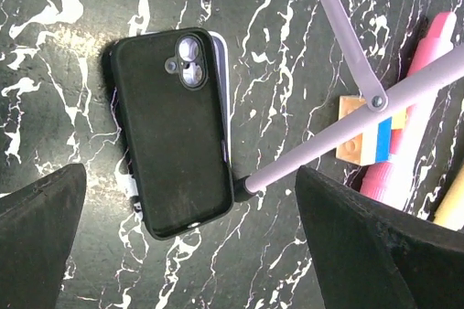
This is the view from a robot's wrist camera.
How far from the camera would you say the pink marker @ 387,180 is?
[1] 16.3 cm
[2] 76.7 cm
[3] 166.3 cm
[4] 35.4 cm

4

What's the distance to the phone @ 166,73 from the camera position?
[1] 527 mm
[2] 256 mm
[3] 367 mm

2

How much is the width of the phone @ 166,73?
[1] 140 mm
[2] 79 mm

2

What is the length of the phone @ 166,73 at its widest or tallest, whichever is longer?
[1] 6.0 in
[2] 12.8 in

1

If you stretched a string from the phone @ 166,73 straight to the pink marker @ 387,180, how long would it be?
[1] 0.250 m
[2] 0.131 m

1

